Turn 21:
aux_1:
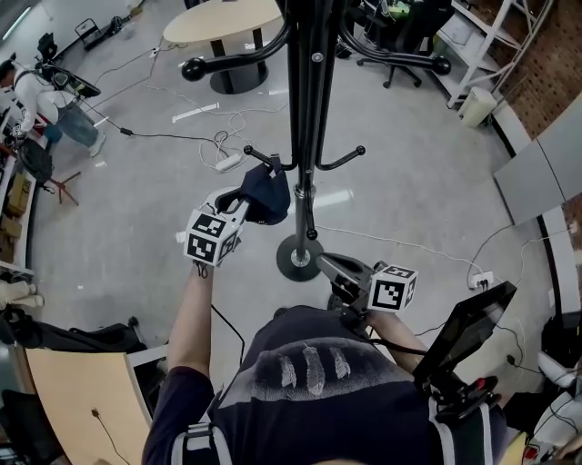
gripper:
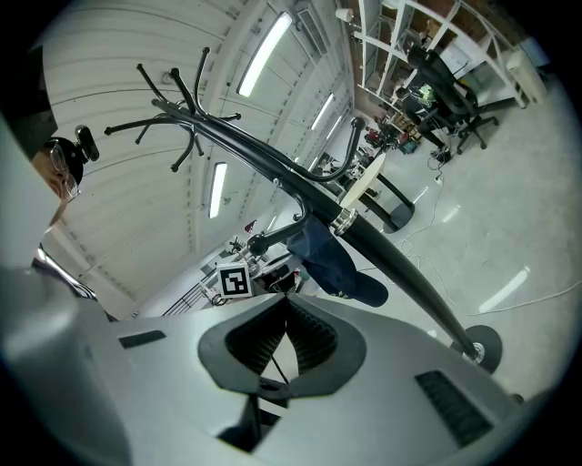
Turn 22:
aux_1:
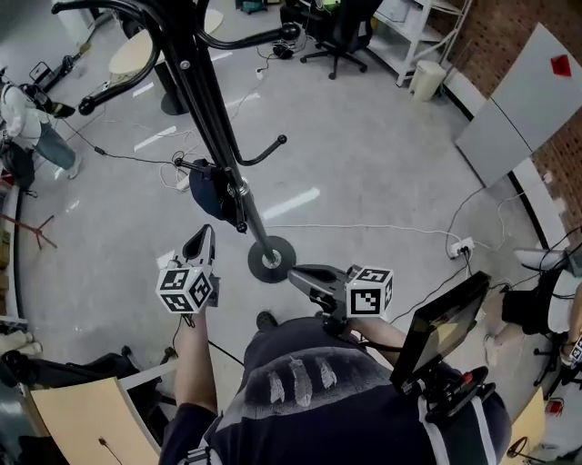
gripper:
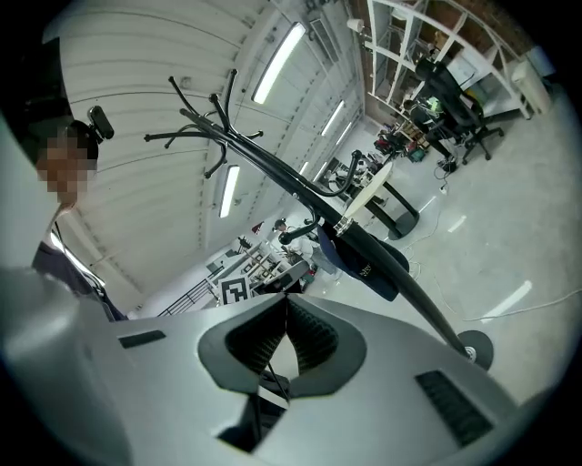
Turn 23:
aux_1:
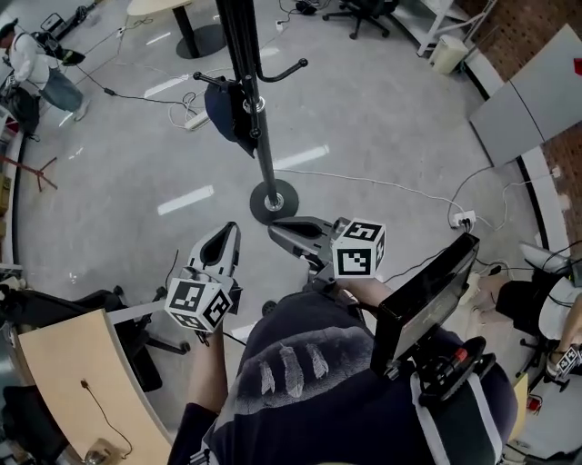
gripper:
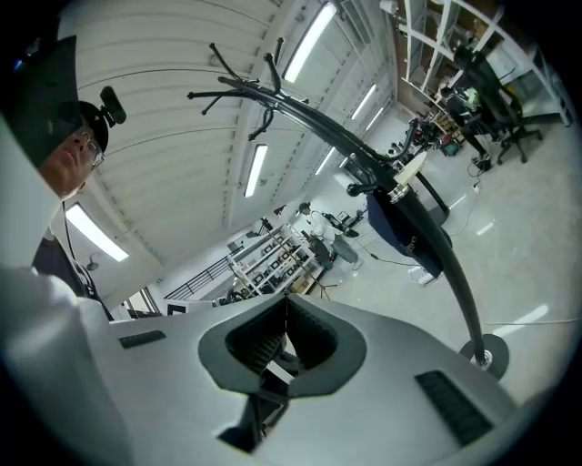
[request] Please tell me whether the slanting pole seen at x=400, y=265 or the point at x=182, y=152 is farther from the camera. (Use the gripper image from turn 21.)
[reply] the point at x=182, y=152
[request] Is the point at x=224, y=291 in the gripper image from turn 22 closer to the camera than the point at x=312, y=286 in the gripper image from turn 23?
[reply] yep
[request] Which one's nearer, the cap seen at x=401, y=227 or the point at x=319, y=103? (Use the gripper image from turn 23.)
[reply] the cap seen at x=401, y=227
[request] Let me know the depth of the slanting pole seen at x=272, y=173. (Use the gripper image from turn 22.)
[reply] 0.31 metres
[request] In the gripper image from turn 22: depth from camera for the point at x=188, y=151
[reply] 1.53 metres
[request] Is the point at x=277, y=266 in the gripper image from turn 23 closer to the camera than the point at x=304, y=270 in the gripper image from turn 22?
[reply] nope
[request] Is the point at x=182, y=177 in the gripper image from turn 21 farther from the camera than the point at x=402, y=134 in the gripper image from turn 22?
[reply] nope
